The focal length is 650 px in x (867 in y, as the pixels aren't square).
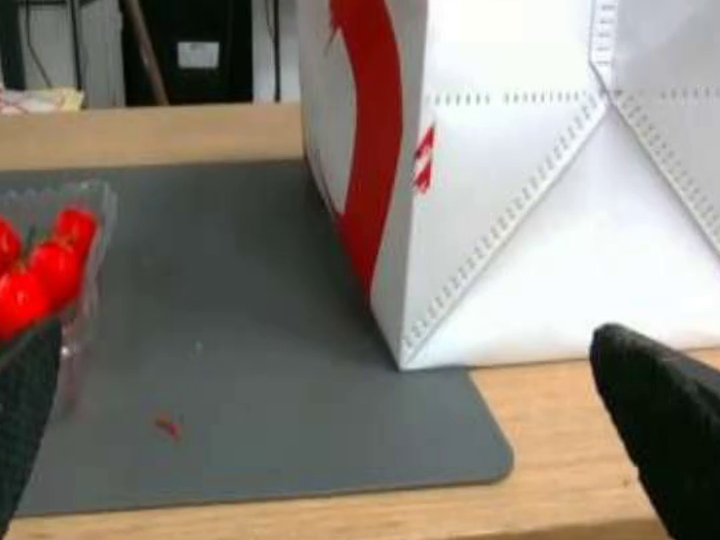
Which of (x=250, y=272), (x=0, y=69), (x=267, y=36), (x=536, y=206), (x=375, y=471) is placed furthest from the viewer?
(x=267, y=36)

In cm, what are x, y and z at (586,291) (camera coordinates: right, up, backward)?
(10.7, -0.8, -32.5)

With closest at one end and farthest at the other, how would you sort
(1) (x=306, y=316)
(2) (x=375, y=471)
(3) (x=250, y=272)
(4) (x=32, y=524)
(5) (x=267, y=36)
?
(4) (x=32, y=524)
(2) (x=375, y=471)
(1) (x=306, y=316)
(3) (x=250, y=272)
(5) (x=267, y=36)

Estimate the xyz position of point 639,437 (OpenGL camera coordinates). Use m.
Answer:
(0.046, -0.021, -0.114)

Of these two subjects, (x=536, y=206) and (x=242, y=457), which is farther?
(x=536, y=206)

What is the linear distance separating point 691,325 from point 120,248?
33.5 cm

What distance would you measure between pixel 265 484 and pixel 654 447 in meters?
0.158

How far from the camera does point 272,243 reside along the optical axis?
44.0cm

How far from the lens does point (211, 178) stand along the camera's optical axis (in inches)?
22.11

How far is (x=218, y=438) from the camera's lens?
261mm

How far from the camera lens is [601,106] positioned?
11.85 inches

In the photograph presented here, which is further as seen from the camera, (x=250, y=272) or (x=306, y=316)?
(x=250, y=272)

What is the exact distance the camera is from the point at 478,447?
268 mm

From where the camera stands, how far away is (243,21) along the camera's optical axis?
8.891 ft

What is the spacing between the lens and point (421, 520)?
0.231 m

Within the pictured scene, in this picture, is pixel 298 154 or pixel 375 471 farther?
pixel 298 154

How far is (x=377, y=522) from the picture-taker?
22.8 cm

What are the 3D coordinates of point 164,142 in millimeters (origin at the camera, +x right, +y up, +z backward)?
(-207, 101, -666)

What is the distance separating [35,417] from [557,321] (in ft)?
0.881

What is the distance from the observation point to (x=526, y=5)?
27.8 cm

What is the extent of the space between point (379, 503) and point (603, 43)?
17.6cm

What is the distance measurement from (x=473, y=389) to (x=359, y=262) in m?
0.085

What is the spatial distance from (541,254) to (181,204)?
0.297m
